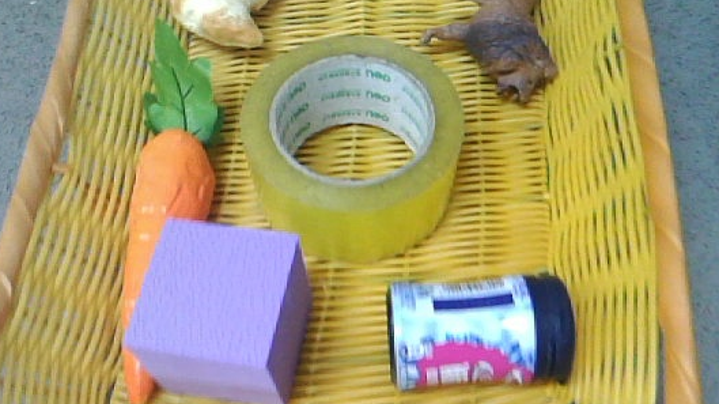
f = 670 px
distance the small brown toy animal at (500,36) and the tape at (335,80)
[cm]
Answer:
9.7cm
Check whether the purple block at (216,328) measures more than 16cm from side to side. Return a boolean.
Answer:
false
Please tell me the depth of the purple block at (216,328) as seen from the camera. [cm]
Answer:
27.1cm
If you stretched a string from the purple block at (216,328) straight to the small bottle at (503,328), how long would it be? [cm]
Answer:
11.9cm
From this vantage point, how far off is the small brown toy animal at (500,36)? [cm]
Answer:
37.4cm
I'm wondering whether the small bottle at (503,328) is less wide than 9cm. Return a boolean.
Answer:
true
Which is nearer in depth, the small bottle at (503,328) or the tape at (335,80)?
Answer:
the small bottle
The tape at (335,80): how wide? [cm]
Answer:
10.7cm
